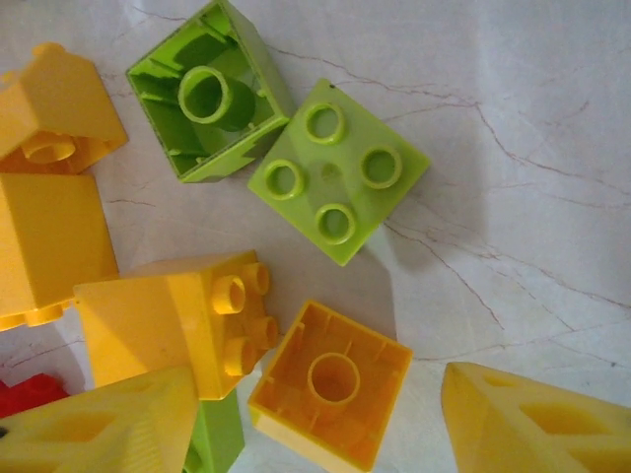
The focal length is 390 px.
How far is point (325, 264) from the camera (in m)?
0.113
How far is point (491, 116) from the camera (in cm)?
9.6
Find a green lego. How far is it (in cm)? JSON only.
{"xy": [218, 442], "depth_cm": 11.4}
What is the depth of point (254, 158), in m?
0.107
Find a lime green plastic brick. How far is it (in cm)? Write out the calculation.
Position in the image: (338, 169)
Endpoints: (294, 225), (377, 119)
Span in the image = √((377 - 294)² + (225 - 119)²) = 135 px
True span ≈ 3.1 cm
Distance = focal length · true span / span in the image = 390 · 3.1 / 135 = 9.0 cm
